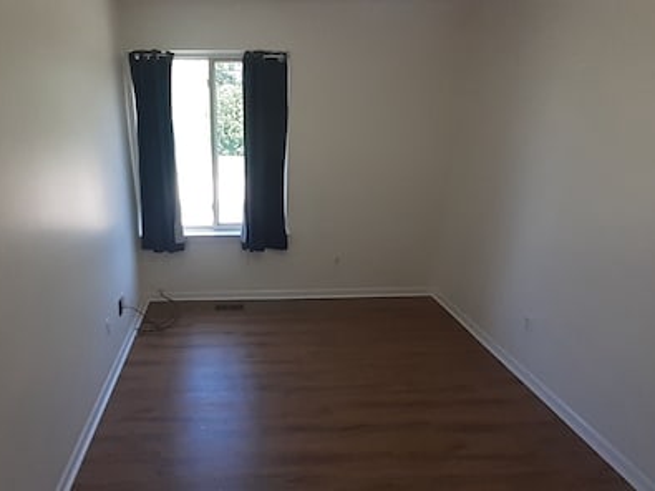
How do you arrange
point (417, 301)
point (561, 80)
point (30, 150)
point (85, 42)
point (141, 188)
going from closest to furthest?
point (30, 150)
point (85, 42)
point (561, 80)
point (141, 188)
point (417, 301)

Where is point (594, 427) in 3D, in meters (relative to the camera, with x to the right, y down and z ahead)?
(1.33, 0.92, 2.56)

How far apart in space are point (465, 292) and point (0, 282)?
3.33 meters

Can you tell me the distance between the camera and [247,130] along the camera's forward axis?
3.61 m

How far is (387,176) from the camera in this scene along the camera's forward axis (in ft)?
13.3

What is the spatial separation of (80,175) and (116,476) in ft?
4.85

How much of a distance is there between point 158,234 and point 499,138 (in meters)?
2.66

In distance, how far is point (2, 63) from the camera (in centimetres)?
135

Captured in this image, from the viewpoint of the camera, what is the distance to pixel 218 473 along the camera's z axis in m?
2.05

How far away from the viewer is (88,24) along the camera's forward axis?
2381 millimetres

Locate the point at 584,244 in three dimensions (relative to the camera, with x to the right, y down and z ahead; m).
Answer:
(1.31, 0.00, 2.62)

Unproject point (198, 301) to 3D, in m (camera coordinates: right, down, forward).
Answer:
(-1.17, 0.50, 3.91)

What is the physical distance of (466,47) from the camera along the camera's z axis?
3754 millimetres

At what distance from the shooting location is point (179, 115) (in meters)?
3.59

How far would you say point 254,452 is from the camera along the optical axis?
2207 mm

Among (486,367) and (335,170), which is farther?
(335,170)

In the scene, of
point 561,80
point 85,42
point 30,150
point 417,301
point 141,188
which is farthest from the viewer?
point 417,301

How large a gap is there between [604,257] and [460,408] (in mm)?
1090

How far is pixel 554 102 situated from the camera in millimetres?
2805

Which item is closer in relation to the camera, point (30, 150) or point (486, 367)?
point (30, 150)

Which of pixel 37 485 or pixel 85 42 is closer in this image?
pixel 37 485

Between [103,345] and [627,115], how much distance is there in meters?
2.94

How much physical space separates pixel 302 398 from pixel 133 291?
166cm
